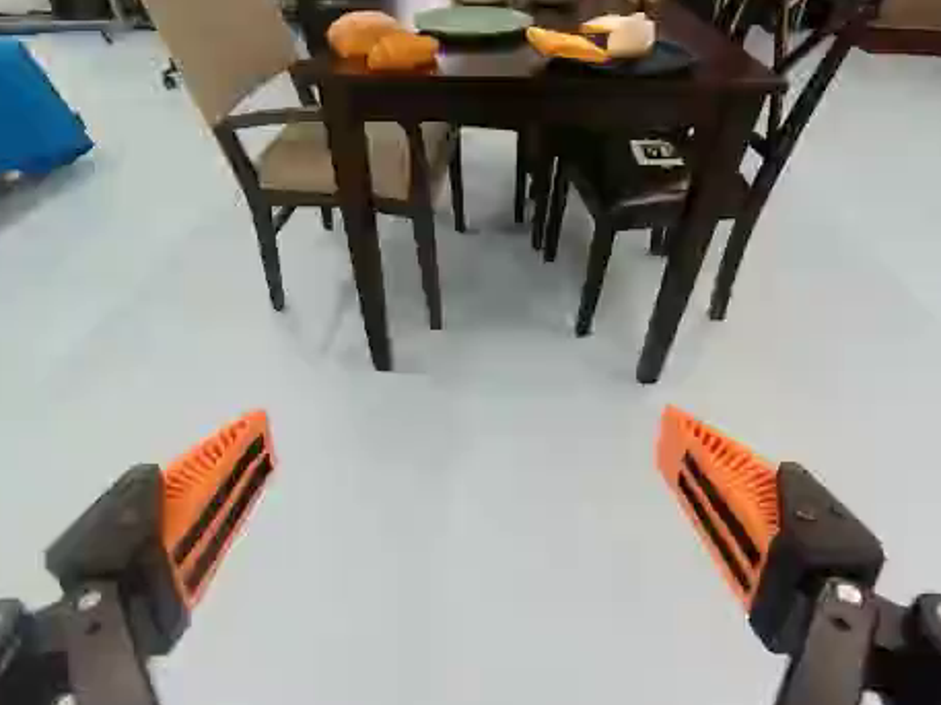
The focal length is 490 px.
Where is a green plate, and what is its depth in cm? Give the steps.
Position in the image: (454, 21)
Edges: (414, 22), (532, 22)
Size in pixels = 532 - 414 = 118 px
Real size ≈ 24.1 cm
Distance = focal length * real size / size in pixels = 490 * 24.1 / 118 = 100.1 cm
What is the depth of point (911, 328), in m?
1.413
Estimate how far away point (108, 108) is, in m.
2.774
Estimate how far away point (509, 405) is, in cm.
120.8
